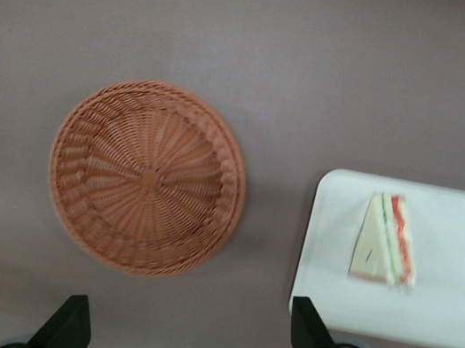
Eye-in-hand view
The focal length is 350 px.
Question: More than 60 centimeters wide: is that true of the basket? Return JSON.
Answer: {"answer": false}

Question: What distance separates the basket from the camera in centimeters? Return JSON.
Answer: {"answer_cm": 55}

